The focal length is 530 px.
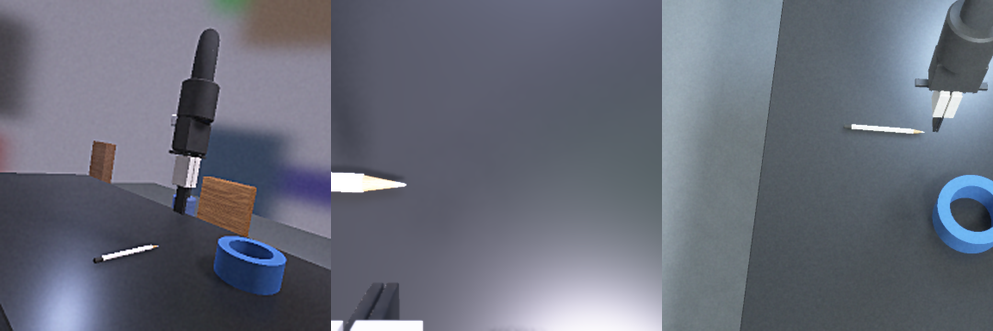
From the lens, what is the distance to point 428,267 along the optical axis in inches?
9.64

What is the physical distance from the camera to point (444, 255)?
0.804ft

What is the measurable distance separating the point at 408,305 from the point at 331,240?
0.048 meters

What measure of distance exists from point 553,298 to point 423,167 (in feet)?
0.282

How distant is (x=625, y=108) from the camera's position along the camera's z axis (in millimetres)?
244

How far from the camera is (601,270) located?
0.815 ft

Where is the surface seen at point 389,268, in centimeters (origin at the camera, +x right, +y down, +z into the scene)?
(-5.0, 4.9, 24.4)

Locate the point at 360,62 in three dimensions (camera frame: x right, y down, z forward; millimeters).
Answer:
(-62, -47, 238)

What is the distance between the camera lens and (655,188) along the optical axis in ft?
0.811

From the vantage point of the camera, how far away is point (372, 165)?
0.792ft

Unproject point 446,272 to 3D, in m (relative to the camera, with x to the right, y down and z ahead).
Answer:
(-0.023, 0.050, 0.245)

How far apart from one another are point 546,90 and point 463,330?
11.8 cm

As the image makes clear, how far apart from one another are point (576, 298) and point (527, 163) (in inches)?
2.64

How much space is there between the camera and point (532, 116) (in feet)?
0.797

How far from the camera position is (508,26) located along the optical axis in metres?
0.240

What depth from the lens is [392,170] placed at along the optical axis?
0.242 meters
